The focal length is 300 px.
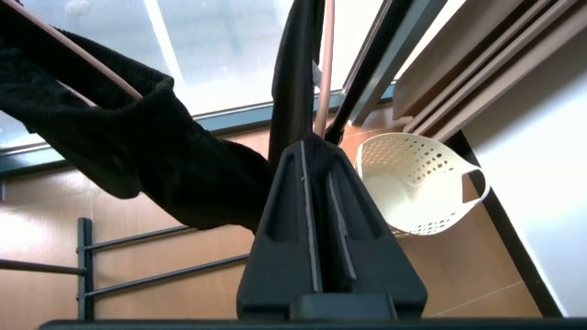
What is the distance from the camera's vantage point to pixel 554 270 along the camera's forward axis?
1.16 meters

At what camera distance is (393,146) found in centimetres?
119.8

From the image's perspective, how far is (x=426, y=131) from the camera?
1369 mm

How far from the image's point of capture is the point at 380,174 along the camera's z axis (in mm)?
1355

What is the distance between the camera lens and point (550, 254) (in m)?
1.17

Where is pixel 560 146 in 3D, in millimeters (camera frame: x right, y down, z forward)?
(959, -66, 1037)

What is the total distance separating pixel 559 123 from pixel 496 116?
0.740 ft

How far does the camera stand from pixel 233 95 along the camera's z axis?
4.622ft

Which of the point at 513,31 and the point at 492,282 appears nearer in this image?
the point at 513,31

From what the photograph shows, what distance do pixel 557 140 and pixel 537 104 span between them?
0.15m

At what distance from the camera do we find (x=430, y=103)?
1273 mm

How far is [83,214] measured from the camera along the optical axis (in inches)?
47.21

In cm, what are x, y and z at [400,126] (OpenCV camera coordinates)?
(56.8, -19.6, 152.6)

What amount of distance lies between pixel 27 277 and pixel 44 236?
0.15 meters

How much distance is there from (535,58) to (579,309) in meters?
0.96

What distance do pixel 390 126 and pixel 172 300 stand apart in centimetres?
125.4

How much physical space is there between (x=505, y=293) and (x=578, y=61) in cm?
90.9

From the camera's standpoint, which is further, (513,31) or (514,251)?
(514,251)

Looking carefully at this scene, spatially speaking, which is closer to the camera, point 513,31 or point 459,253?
point 513,31

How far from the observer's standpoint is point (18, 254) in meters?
1.12

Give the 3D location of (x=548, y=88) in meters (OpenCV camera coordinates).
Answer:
(0.890, -0.264, 1.010)
